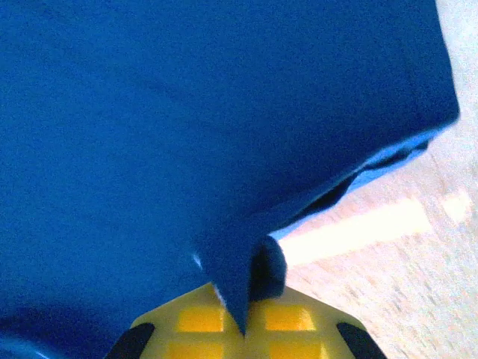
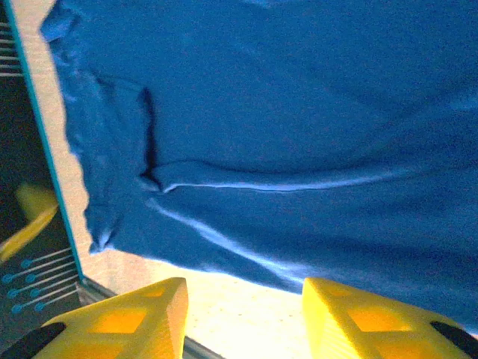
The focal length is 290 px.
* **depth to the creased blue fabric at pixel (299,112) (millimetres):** 188
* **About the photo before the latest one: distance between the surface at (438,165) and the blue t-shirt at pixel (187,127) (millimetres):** 152
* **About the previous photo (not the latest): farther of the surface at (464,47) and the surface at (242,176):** surface at (242,176)
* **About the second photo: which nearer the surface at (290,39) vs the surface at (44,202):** surface at (290,39)
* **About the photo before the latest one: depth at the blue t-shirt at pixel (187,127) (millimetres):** 193
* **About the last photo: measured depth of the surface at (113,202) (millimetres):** 415
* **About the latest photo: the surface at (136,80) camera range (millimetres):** 315
